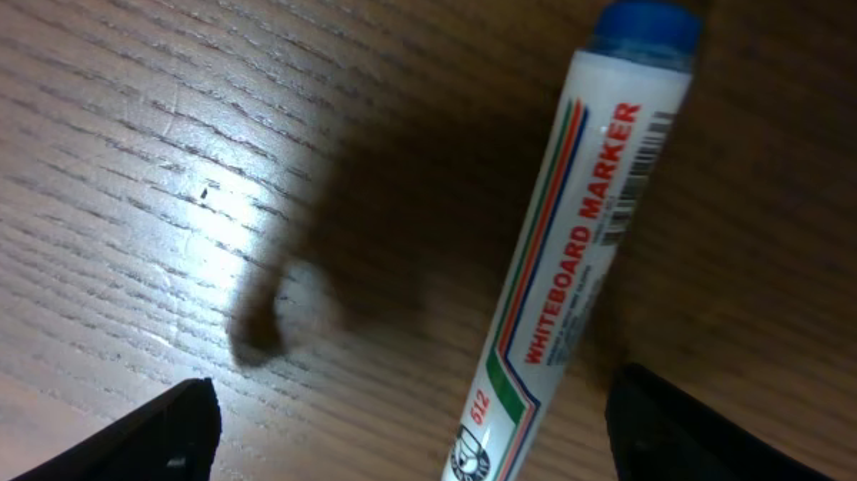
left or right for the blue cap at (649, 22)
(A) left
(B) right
B
